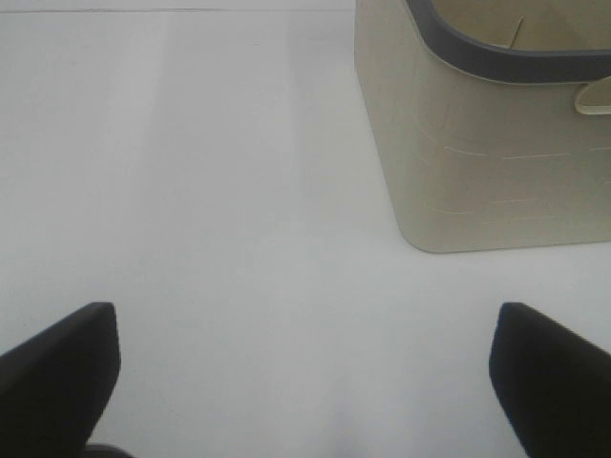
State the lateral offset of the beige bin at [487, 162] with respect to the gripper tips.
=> right 12.6 cm
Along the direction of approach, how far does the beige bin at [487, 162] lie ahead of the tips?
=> 20.8 cm
